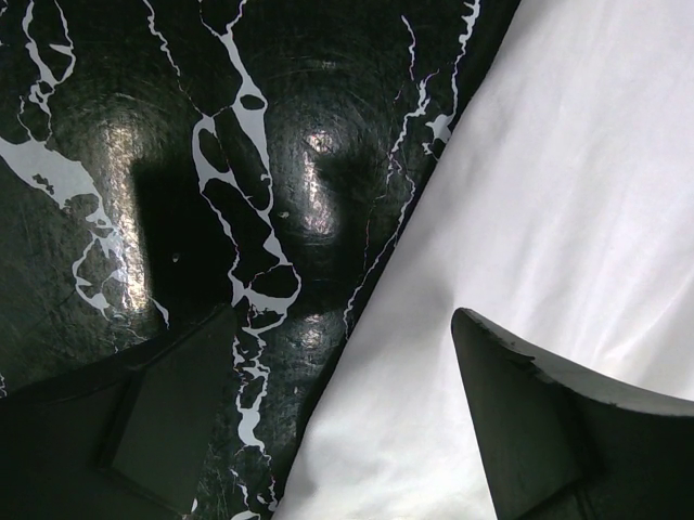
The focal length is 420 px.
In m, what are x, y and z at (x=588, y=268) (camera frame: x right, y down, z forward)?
(0.103, 0.002, 0.180)

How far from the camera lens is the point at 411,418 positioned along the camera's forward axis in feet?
0.58

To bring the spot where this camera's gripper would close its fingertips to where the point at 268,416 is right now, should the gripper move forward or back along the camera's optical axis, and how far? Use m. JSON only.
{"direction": "forward", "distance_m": 0.022}

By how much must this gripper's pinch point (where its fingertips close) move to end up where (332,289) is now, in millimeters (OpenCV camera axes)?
(-4, -10, 11)

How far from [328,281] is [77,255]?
8.3 centimetres

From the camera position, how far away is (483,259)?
169mm

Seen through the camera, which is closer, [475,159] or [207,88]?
[207,88]

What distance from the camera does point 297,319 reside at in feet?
0.53

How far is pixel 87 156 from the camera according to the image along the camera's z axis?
0.13 m

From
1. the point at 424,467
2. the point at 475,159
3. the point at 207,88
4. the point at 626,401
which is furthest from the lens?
the point at 424,467

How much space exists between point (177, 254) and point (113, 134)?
0.135 ft

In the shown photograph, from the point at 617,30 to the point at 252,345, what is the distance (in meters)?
0.17

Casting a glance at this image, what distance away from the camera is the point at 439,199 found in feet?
0.52

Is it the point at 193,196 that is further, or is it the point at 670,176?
the point at 670,176

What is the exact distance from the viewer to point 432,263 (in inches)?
6.46

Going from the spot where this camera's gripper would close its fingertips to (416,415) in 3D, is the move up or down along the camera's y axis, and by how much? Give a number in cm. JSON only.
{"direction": "down", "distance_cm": 4.5}

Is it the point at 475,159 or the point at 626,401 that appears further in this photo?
the point at 475,159

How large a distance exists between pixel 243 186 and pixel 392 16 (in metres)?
0.07

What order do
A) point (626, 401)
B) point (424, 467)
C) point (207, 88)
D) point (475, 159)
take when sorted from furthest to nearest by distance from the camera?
point (424, 467) > point (475, 159) > point (207, 88) > point (626, 401)

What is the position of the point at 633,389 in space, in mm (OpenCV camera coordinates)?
(53, 23, 78)

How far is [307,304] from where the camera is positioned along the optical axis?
16.0 cm

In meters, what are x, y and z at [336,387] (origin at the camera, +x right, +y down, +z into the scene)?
(-0.005, 0.048, 0.165)

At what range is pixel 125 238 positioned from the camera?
136 millimetres

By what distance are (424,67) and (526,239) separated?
79mm

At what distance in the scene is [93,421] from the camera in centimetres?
6.8

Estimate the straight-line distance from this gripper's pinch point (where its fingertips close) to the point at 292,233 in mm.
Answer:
35

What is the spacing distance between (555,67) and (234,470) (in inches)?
7.86
